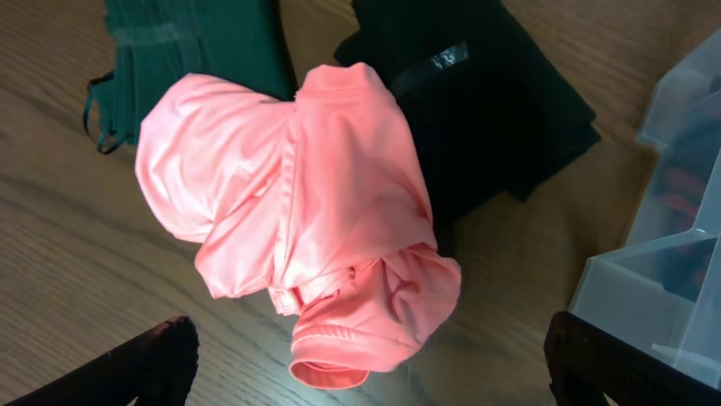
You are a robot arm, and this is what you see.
**how far forward along the gripper's axis is the green garment at (193, 45) relative to the finger tips**
22.5 cm

**Test item: indicate whether the green garment at (193, 45) is located left or right of the gripper.**
left

**Must the end effector translate rightward to align with the crumpled pink garment at (304, 214)?**
nope

**Is the black garment at (484, 102) left or right of the gripper, and by how much?**
8.5 cm to the right

**How far ahead of the fingertips is the crumpled pink garment at (304, 214), measured along the gripper's pointing direction?**
12.8 cm

